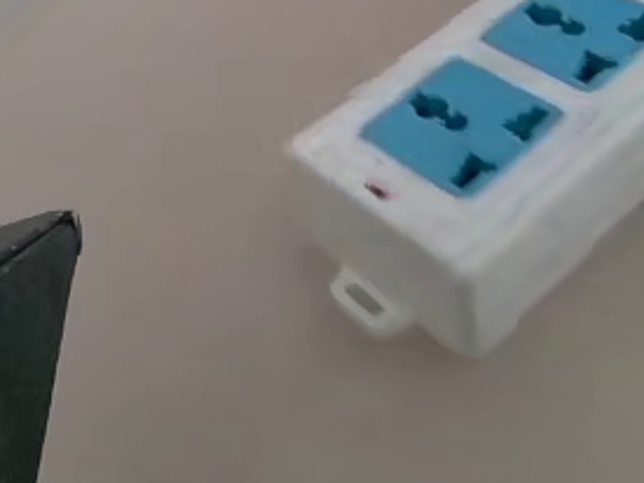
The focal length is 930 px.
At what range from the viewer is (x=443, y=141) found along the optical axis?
21.8 centimetres

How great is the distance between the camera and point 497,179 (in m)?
0.21

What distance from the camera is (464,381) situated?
0.768ft

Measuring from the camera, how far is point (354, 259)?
0.776 ft

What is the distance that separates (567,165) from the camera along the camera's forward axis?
0.681ft

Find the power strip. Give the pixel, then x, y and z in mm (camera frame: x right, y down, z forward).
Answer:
(574, 57), at (61, -45, 226)

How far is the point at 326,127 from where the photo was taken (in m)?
0.23

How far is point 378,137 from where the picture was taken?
22.3 cm

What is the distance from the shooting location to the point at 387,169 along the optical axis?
0.22 m
